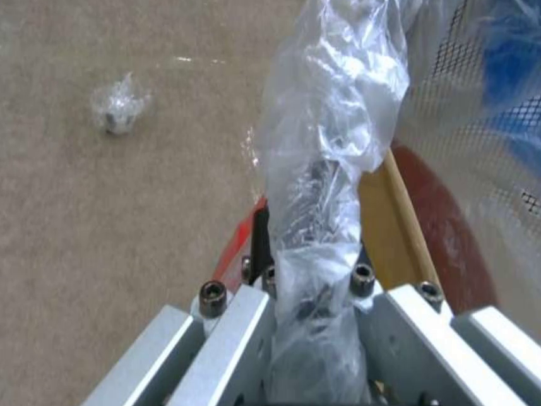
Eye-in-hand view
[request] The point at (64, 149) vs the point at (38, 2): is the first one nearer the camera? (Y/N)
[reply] Y.
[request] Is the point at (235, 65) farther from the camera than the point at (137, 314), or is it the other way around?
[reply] The point at (235, 65).
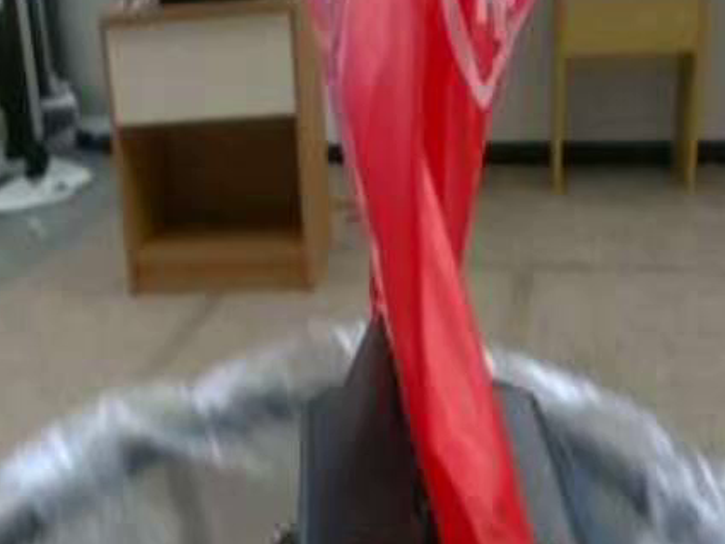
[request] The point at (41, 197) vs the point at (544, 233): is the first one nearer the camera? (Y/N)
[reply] N.
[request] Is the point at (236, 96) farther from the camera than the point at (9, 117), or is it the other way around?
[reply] The point at (9, 117).
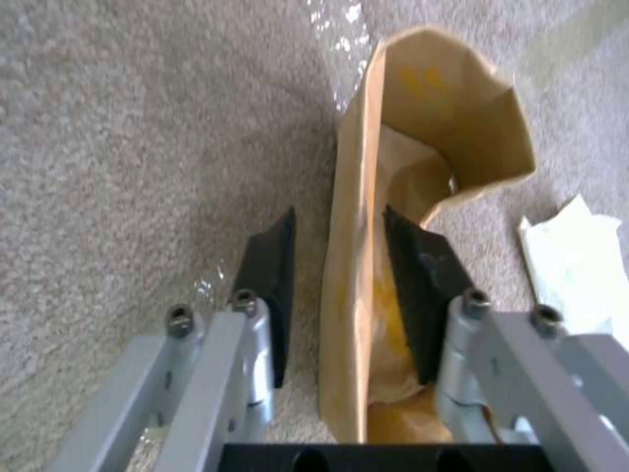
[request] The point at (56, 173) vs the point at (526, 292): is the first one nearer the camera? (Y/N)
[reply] Y.
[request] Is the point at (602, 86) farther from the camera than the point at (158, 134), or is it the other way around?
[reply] The point at (602, 86).
